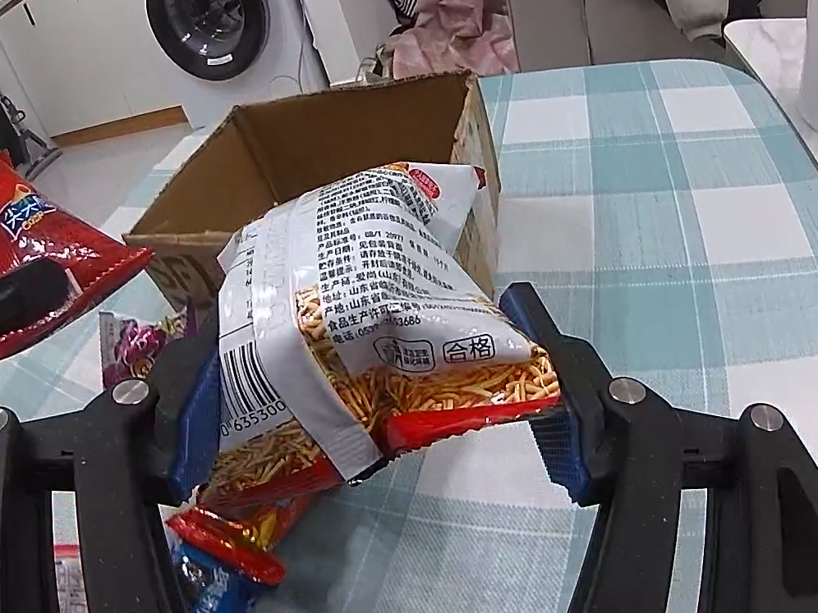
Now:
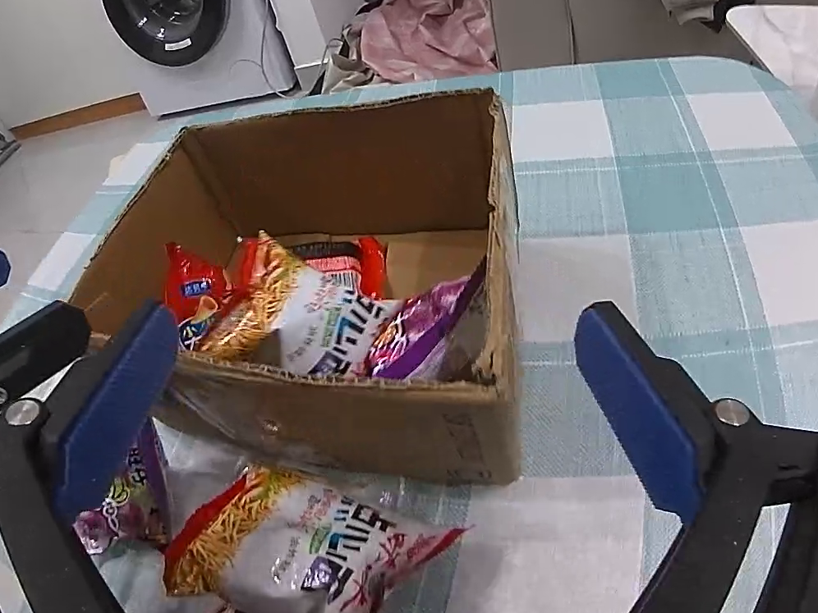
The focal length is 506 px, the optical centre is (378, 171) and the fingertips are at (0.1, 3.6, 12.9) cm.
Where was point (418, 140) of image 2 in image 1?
[419, 110]
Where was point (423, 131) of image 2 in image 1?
[416, 103]
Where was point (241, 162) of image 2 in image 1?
[279, 133]
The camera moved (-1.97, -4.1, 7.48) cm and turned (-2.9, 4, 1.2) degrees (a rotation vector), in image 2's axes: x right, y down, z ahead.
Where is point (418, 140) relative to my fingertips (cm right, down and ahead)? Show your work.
Match in image 1: (419, 110)
Lens distortion: small
Without the rotation = (419, 110) rotated by (2.9, -4, -1.2) degrees = (382, 84)
Shift in y = 84 - 140 = -56 px
Pixels from centre = 84 - 171 = -87 px
Depth = (focal length * move down - pixels from centre * move ahead) / shift = (506 * (-4.1) - (-87) * 7.48) / (-56) = (-2074.6 - (-650.76)) / (-56) = -1423.84 / (-56) = 25.4 cm
Right of the camera = (x - centre x) * depth / focal length = (418 - 378) * 25.4 / 506 = 2.0 cm
Down from the camera = (y - centre y) * depth / focal length = (140 - 171) * 25.4 / 506 = -1.6 cm
Offset = (right, down, depth) - fingertips = (2.0, -1.6, 25.4) - (0.1, 3.6, 12.9) = (1.9, -5.2, 12.5) cm
Would closing now pinch that exact spot? no
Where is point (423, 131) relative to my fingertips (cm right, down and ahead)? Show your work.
Match in image 1: (416, 103)
Lens distortion: small
Without the rotation = (416, 103) rotated by (2.9, -4, -1.2) degrees = (379, 77)
Shift in y = 77 - 131 = -54 px
Pixels from centre = 77 - 171 = -94 px
Depth = (focal length * move down - pixels from centre * move ahead) / shift = (506 * (-4.1) - (-94) * 7.48) / (-54) = (-2074.6 - (-703.12)) / (-54) = -1371.48 / (-54) = 25.4 cm
Right of the camera = (x - centre x) * depth / focal length = (423 - 378) * 25.4 / 506 = 2.3 cm
Down from the camera = (y - centre y) * depth / focal length = (131 - 171) * 25.4 / 506 = -2.0 cm
Offset = (right, down, depth) - fingertips = (2.3, -2.0, 25.4) - (0.1, 3.6, 12.9) = (2.2, -5.6, 12.5) cm
Would closing now pinch that exact spot? no
